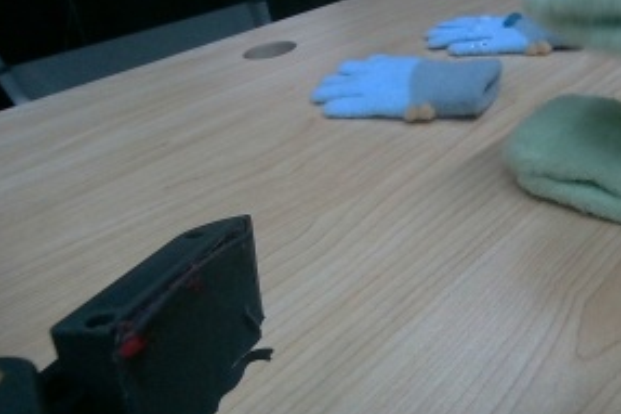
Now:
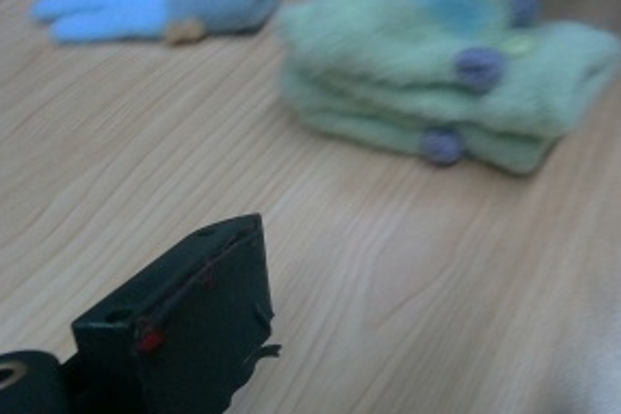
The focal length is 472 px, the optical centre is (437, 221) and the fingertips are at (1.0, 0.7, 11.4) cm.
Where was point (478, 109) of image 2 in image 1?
out of view
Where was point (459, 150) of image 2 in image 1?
out of view
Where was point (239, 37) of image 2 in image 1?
[462, 121]
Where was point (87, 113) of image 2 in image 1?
[344, 164]
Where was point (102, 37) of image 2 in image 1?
[358, 115]
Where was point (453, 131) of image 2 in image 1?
out of view
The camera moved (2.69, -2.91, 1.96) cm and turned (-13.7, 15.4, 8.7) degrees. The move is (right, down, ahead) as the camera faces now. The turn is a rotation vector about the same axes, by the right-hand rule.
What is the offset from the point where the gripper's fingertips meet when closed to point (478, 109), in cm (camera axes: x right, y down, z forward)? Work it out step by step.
In image 1: out of view, so can't triangulate
Estimated depth: about 16.4 cm
Right of the camera = (x - centre x) * depth / focal length = (478 - 437) * 16.4 / 472 = 1.4 cm
Down from the camera = (y - centre y) * depth / focal length = (109 - 221) * 16.4 / 472 = -3.9 cm
From the fingertips = (right, down, depth) - fingertips = (1.4, -3.9, 16.4) - (1.0, 0.7, 11.4) = (0.4, -4.6, 5.0) cm
If I closed now, would that point be between the fingertips? no
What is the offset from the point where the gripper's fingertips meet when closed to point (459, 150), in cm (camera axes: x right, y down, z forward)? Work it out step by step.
In image 1: out of view, so can't triangulate
Estimated depth: about 17.3 cm
Right of the camera = (x - centre x) * depth / focal length = (459 - 437) * 17.3 / 472 = 0.8 cm
Down from the camera = (y - centre y) * depth / focal length = (150 - 221) * 17.3 / 472 = -2.6 cm
From the fingertips = (right, down, depth) - fingertips = (0.8, -2.6, 17.3) - (1.0, 0.7, 11.4) = (-0.2, -3.3, 5.9) cm
If I closed now, would that point be between the fingertips? no
